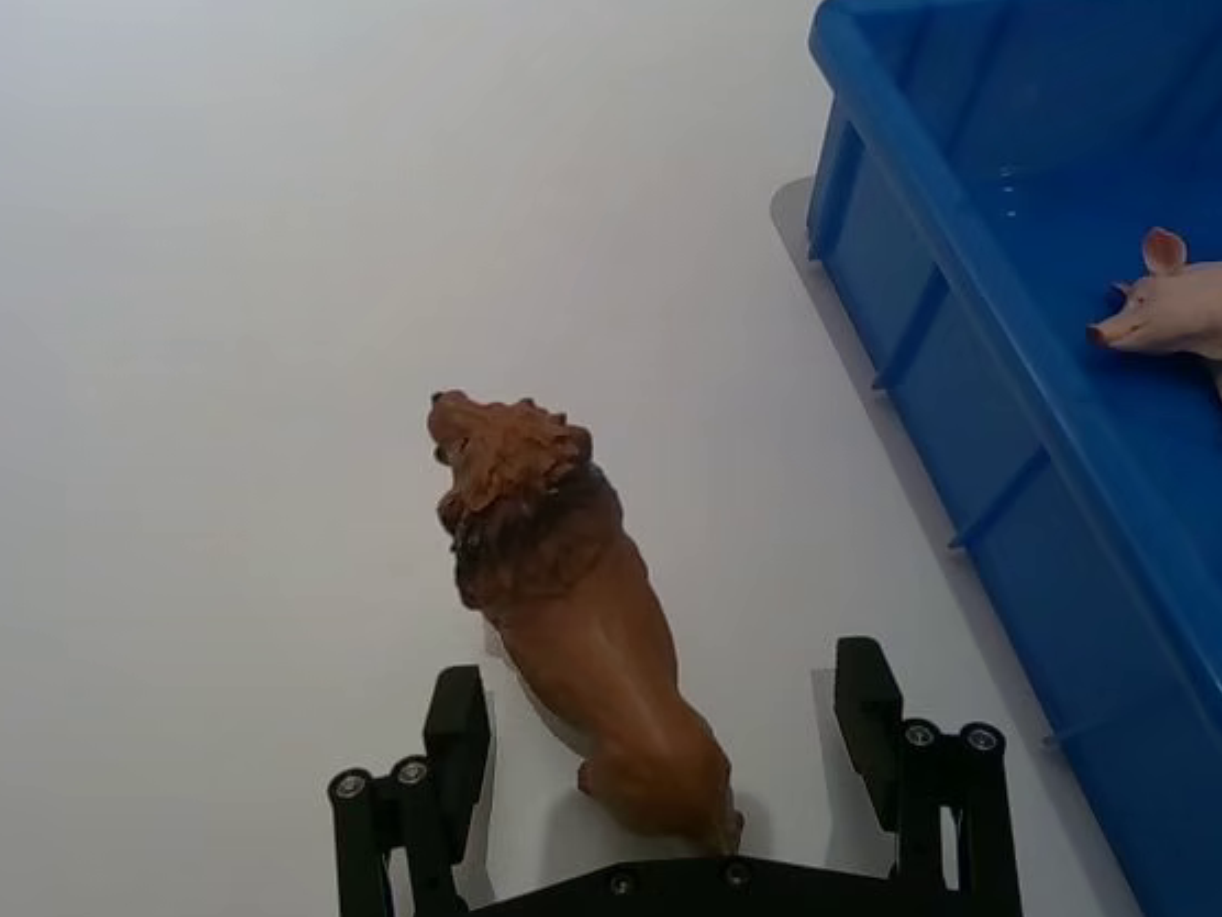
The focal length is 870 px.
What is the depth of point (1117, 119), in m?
0.253
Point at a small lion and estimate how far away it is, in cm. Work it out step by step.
Position in the image: (552, 568)
Opposite edges: (478, 402), (659, 834)
Span in pixels = √((659 − 478)² + (834 − 402)²) = 468 px
True span ≈ 7.7 cm
Distance = focal length × true span ÷ span in pixels = 870 × 7.7 ÷ 468 = 14.3 cm
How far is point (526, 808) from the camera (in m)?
0.176
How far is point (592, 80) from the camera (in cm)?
29.1
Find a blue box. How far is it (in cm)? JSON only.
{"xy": [1047, 106], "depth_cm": 23.9}
